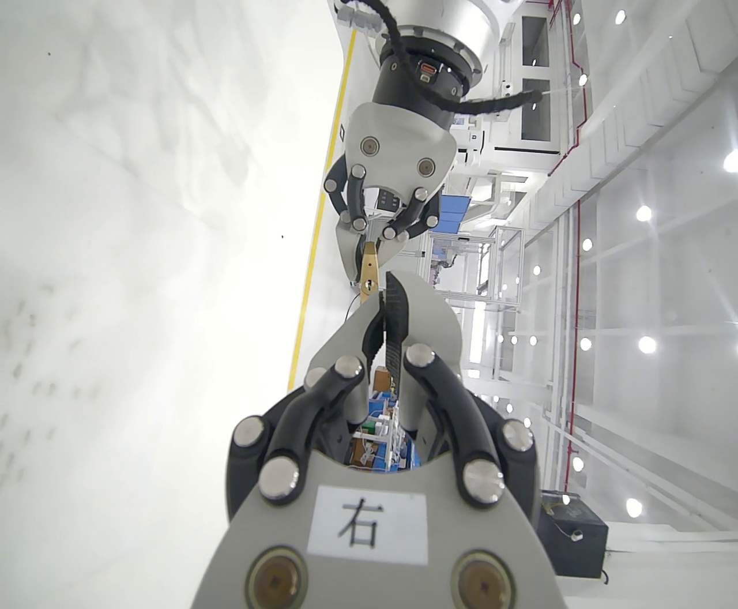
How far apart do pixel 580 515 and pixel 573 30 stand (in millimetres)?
8444

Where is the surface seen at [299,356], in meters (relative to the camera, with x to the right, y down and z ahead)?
(-0.588, 0.525, 2.241)

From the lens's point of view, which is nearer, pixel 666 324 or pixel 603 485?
pixel 666 324

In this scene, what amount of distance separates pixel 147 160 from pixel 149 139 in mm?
17

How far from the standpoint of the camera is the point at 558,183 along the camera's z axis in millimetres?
5445

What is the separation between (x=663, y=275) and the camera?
136.18 inches

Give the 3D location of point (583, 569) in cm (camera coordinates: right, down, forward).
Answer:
(202.7, 267.2, 231.3)

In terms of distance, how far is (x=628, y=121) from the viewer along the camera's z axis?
351.1 centimetres

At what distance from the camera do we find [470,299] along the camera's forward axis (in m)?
3.429

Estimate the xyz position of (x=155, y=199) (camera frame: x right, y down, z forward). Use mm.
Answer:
(-178, -76, 215)

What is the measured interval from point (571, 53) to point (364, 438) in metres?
8.127

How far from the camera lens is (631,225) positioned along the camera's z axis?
403.9cm

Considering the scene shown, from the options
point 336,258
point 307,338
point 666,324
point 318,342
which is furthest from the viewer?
point 666,324

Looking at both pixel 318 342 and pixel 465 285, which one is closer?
pixel 318 342

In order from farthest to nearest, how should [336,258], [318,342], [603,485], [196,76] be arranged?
[603,485]
[336,258]
[318,342]
[196,76]

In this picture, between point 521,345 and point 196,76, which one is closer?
point 196,76

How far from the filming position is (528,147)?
19.822 ft

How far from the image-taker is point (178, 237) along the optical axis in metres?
0.241

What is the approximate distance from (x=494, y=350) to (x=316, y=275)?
19.893 ft

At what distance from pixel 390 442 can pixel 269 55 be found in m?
3.147

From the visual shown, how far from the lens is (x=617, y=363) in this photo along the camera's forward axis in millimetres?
4222

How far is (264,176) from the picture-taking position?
35.0 centimetres

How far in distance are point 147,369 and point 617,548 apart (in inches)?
179.39
